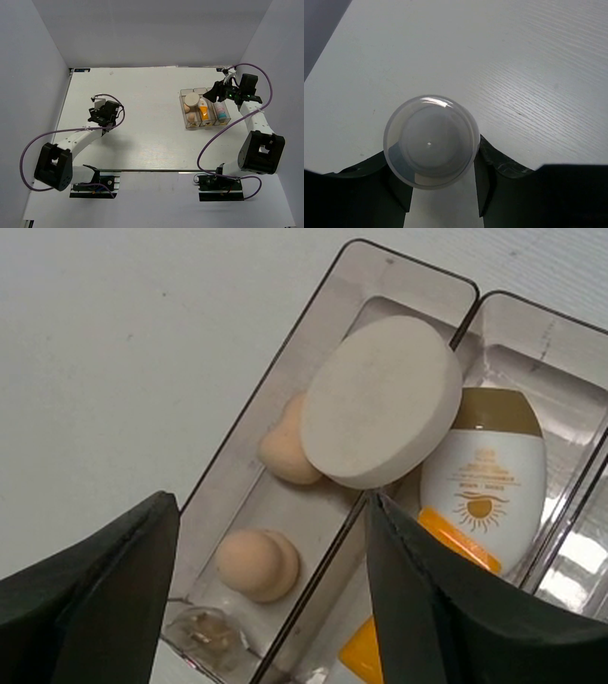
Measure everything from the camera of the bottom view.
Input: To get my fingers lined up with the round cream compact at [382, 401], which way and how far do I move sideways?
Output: right: 1.8 inches
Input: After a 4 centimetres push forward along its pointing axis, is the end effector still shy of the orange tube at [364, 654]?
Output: no
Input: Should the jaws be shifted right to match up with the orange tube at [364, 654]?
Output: yes
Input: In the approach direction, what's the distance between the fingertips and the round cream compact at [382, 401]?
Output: 4.1 inches
